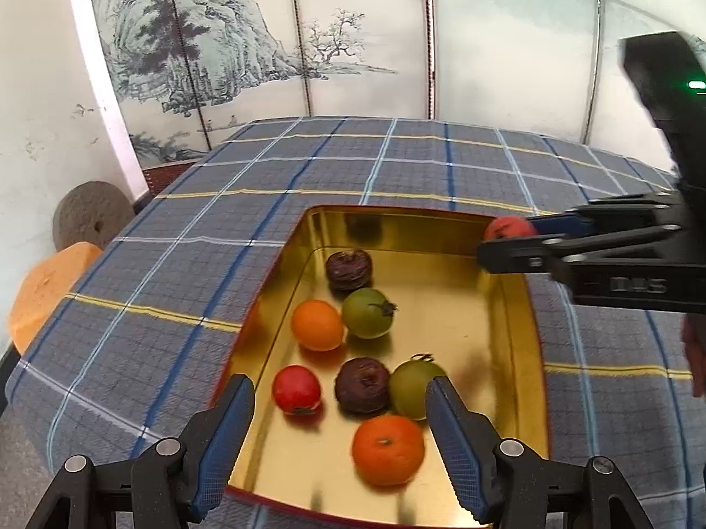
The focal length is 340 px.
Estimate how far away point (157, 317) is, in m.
0.280
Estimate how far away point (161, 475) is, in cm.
6.1
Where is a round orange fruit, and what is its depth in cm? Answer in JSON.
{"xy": [386, 444], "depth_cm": 15.6}
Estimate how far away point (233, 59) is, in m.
1.009
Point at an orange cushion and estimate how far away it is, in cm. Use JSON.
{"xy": [52, 278], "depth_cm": 63.8}
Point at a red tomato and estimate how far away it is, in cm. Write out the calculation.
Location: (295, 385)
Edges: (296, 365), (296, 415)
Size in the image = 415 − 365 = 50 px
Actual size ≈ 3.0 cm
Depth = focal length × actual size ÷ size in the image = 340 × 3.0 ÷ 50 = 20.4 cm
